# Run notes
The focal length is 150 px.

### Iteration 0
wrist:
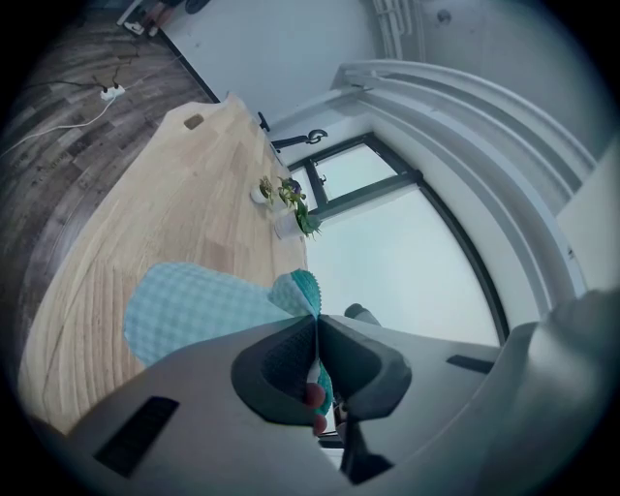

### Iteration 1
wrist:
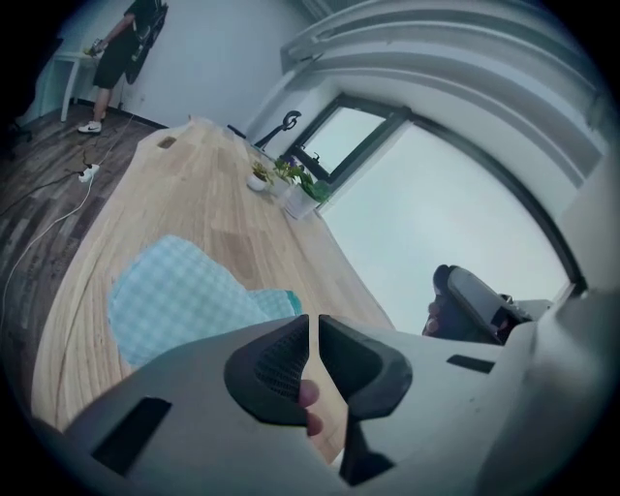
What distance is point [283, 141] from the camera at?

1489 millimeters

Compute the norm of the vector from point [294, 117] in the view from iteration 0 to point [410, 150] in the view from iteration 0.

1618 millimeters

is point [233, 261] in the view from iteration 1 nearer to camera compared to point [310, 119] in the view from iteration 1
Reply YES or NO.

YES

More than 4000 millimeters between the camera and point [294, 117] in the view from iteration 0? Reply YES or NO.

NO

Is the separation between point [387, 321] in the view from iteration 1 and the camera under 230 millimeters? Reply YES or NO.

NO

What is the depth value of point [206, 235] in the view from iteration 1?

206 millimeters

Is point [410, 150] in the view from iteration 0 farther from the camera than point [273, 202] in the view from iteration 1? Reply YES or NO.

YES

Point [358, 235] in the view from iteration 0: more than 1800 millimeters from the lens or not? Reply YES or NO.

NO

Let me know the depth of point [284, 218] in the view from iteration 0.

527 millimeters

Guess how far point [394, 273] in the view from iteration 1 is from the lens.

840 millimeters

